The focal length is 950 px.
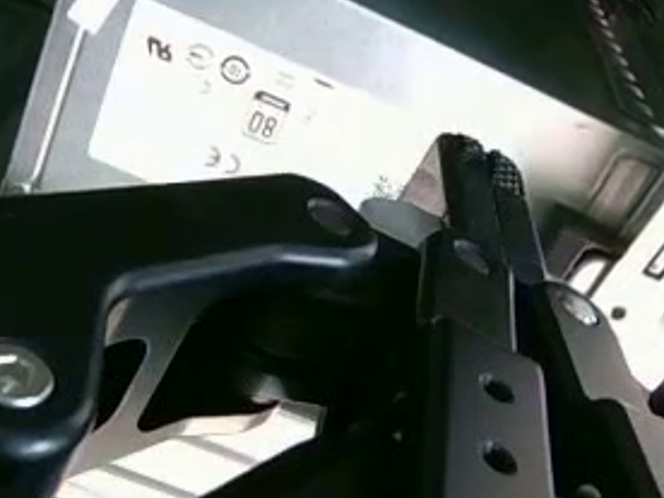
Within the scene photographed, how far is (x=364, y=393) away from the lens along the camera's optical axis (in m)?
0.11

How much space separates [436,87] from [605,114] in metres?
0.04

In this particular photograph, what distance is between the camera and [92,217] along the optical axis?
9.8 centimetres

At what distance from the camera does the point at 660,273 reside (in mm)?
215

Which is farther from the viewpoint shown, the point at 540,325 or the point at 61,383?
the point at 540,325

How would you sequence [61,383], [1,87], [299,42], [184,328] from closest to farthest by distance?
[61,383], [184,328], [299,42], [1,87]

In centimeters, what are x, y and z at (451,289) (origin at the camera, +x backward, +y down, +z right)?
(-11.3, 0.5, 1.4)

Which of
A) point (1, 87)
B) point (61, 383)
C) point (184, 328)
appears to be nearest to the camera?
point (61, 383)

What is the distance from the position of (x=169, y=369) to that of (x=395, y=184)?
0.13 meters

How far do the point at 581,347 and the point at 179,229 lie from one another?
0.161 feet

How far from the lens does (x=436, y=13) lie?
0.23m

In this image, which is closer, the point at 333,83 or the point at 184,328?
the point at 184,328

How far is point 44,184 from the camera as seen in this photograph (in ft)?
0.77

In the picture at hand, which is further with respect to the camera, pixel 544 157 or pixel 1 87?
pixel 1 87

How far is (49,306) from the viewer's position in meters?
0.08

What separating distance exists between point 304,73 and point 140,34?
0.04 meters

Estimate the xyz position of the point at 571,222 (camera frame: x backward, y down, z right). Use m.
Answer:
(-0.222, -0.006, 0.057)

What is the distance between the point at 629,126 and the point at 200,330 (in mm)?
143

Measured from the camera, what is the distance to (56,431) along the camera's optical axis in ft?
0.24

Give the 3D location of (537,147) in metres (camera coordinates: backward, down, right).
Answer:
(-0.217, -0.023, 0.048)

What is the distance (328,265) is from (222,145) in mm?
118

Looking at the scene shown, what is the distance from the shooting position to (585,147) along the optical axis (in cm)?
21.6

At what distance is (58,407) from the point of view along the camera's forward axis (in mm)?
75
